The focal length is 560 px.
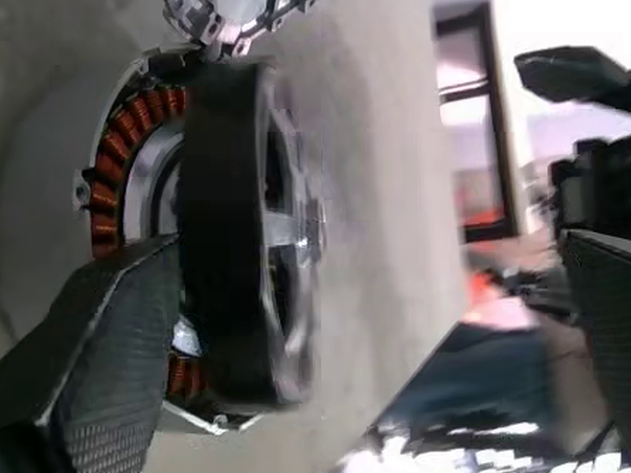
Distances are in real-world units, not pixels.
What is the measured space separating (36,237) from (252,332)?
1.64 inches

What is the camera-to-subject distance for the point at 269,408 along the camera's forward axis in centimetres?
11.1

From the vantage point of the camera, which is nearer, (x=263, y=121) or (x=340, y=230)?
(x=263, y=121)

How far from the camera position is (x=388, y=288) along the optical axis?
13.82 inches

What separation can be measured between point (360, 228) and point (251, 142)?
219 millimetres

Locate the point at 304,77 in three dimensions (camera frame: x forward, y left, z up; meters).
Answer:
(0.263, 0.005, 0.076)

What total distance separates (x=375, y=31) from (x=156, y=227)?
1.010 feet

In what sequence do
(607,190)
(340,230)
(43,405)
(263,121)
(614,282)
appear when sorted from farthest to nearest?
1. (340,230)
2. (607,190)
3. (263,121)
4. (614,282)
5. (43,405)

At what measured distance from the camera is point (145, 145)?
11.8 centimetres

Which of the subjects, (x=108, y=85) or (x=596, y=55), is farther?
(x=596, y=55)

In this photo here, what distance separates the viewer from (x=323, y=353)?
0.251m

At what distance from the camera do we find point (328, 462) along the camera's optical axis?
241 mm

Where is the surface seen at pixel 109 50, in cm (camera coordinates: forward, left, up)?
(13.9, 5.2, 4.7)

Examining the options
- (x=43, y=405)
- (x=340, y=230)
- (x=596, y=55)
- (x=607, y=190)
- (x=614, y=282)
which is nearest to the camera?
(x=43, y=405)

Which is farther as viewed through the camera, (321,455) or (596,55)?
(321,455)

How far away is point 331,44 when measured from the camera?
299 millimetres

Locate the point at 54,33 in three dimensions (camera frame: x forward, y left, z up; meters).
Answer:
(0.123, 0.059, 0.046)

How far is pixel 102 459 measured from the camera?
0.068 m

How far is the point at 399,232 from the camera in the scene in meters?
0.387

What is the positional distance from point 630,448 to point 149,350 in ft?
0.235

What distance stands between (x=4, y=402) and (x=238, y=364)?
0.050m

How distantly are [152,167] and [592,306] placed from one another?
0.291ft

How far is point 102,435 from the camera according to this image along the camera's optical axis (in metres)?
0.068
